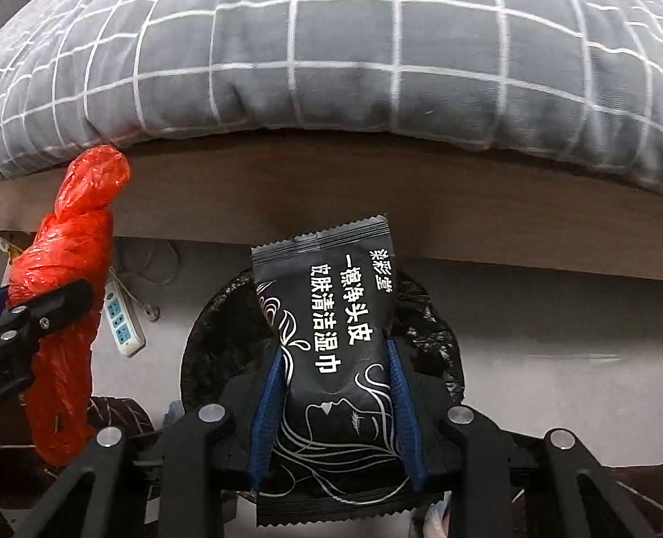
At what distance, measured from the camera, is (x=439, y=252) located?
0.342 m

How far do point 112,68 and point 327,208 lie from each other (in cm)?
20.5

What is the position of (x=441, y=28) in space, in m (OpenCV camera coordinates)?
(0.049, -0.109, 0.124)

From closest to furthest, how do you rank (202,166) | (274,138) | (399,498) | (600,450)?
1. (399,498)
2. (274,138)
3. (202,166)
4. (600,450)

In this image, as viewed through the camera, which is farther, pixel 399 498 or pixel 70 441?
pixel 70 441

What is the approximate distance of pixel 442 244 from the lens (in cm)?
32.6

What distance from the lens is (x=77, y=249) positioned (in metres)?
0.142

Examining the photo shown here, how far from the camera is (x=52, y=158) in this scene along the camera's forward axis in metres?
0.212

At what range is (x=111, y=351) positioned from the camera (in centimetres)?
63.7

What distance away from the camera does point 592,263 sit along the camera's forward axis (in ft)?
0.991

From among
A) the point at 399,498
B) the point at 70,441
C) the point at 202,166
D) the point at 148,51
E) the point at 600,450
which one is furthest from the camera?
the point at 600,450

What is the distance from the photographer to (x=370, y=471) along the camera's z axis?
9.6 centimetres

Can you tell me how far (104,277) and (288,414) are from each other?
0.127 metres

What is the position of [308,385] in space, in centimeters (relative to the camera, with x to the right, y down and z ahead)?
(-0.8, 3.9, 11.0)

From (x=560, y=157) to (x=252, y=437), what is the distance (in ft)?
0.639

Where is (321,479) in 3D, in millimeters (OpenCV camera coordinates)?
(-4, 67, 96)

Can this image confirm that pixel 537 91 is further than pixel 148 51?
No

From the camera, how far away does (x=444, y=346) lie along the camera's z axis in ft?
1.022

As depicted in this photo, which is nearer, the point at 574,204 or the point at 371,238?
the point at 371,238

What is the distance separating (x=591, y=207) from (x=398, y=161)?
0.542ft

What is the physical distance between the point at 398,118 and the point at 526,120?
6.4cm

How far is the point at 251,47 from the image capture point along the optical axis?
5.67 inches

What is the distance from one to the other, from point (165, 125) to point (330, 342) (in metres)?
0.158
